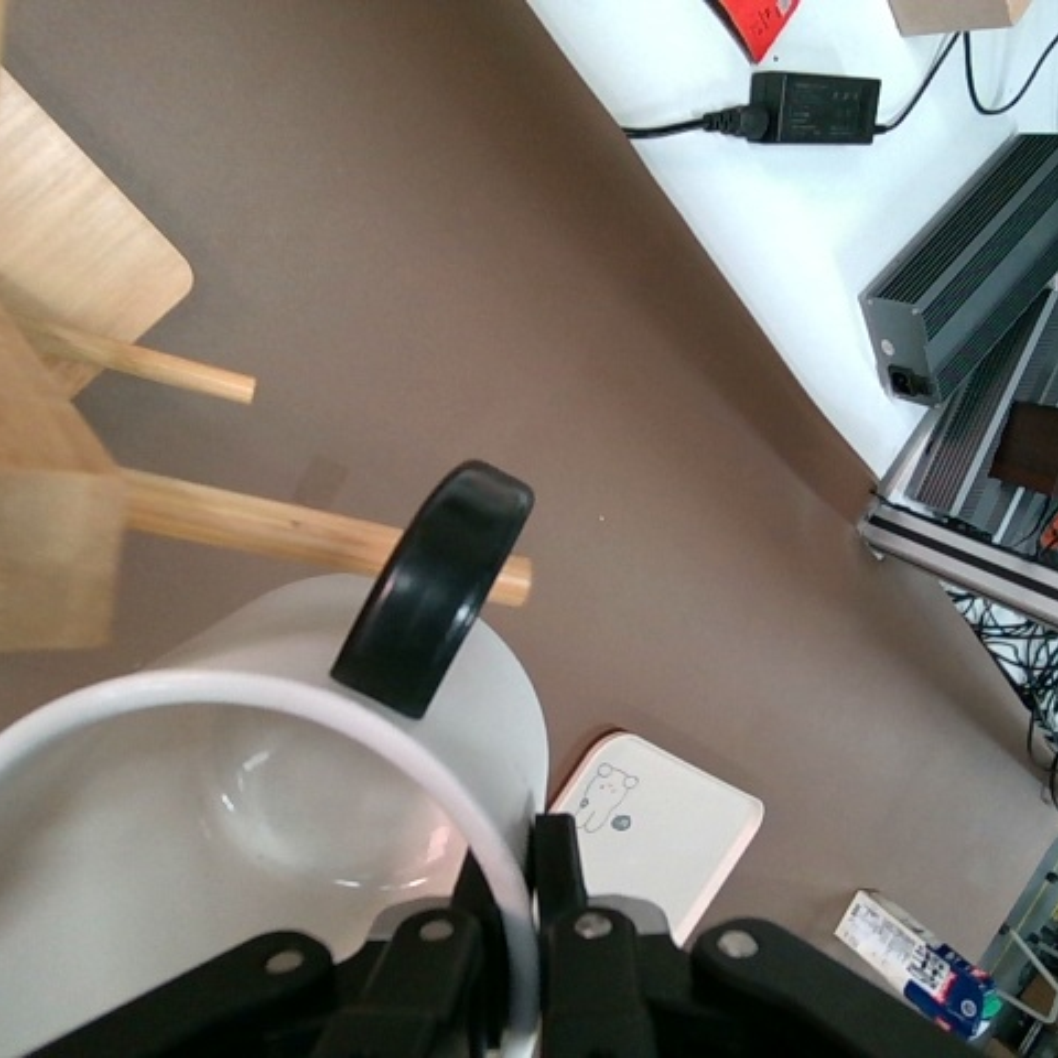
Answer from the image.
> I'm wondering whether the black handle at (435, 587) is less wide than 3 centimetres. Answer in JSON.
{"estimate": true}
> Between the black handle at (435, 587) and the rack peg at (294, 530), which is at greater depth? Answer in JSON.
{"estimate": "rack peg"}
